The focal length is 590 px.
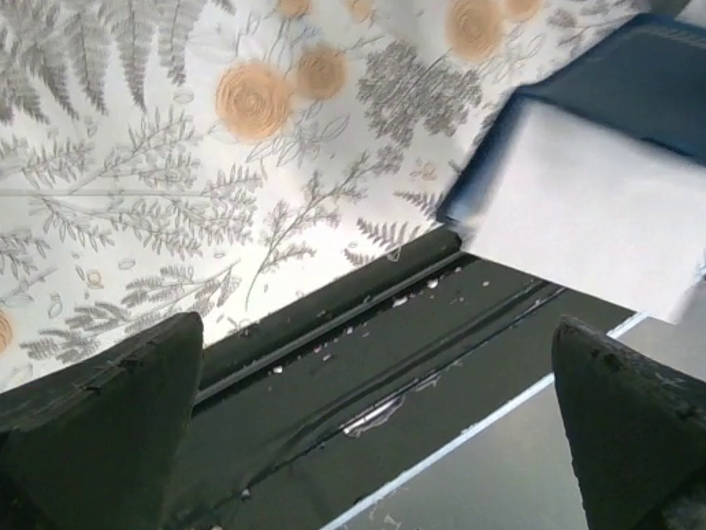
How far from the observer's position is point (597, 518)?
4.51 inches

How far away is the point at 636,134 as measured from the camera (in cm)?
20.0

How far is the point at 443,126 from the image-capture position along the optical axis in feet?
1.19

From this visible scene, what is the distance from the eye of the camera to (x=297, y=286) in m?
0.35

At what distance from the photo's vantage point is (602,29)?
1.304ft

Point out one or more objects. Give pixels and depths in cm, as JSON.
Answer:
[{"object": "card holder", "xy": [687, 86], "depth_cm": 16.1}]

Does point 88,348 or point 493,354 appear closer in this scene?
point 88,348

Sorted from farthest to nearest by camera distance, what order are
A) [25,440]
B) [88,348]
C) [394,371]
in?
[394,371]
[88,348]
[25,440]

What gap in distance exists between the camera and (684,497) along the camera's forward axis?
0.263ft

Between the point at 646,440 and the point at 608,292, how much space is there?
144 mm

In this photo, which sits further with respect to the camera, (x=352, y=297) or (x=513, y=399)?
(x=513, y=399)

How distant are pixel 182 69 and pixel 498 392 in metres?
0.30

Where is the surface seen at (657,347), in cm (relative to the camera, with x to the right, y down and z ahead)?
(26.6, 7.2, 50.1)

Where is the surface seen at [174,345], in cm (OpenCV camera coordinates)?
(-3.8, 1.7, 12.9)

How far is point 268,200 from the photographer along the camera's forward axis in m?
0.33

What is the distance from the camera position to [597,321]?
1.508 ft

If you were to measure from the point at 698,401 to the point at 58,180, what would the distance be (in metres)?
0.28

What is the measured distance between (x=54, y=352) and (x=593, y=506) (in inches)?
10.70
